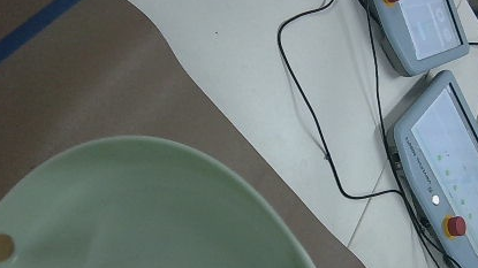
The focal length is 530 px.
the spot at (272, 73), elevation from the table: 0 mm
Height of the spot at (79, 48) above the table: 109 mm
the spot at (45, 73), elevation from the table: 109 mm
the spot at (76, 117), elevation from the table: 109 mm
